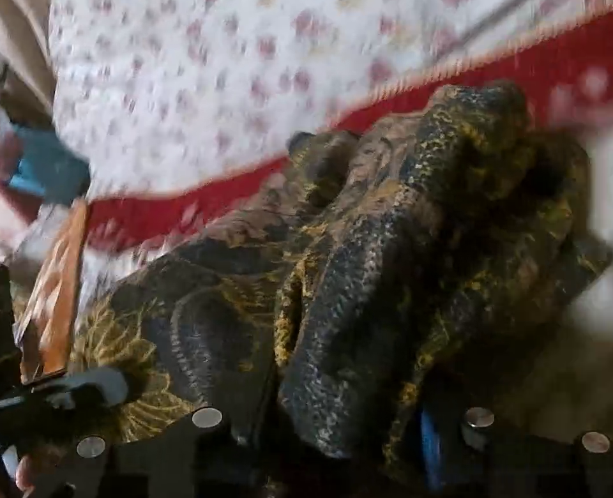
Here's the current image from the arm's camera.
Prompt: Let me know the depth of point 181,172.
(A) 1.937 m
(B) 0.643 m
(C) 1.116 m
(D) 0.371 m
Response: (B) 0.643 m

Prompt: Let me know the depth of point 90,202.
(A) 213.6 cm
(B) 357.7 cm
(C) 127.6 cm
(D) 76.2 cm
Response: (D) 76.2 cm

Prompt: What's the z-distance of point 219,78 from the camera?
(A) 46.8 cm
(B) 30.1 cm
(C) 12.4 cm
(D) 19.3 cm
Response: (A) 46.8 cm

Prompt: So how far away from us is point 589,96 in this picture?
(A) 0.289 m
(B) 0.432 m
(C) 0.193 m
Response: (C) 0.193 m

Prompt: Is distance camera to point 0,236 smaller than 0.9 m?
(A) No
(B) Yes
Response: (A) No

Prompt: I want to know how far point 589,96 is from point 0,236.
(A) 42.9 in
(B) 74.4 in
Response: (B) 74.4 in

